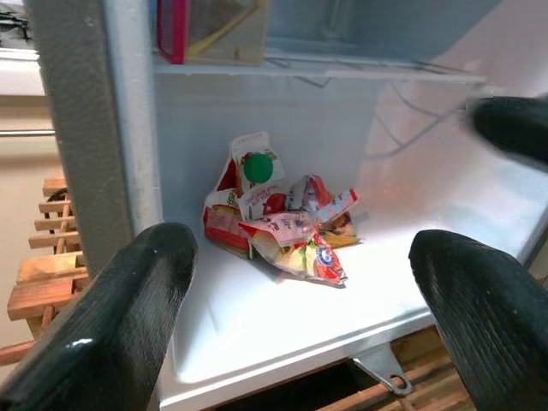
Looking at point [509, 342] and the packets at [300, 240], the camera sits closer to point [509, 342].
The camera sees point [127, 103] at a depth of 0.125m.
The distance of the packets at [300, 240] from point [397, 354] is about 0.149m.
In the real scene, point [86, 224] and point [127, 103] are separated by 0.053m, point to point.
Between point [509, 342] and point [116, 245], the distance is 0.145m.
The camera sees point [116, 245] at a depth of 0.153m.
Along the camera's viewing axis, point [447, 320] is 0.084m out.
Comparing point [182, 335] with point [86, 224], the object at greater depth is point [182, 335].
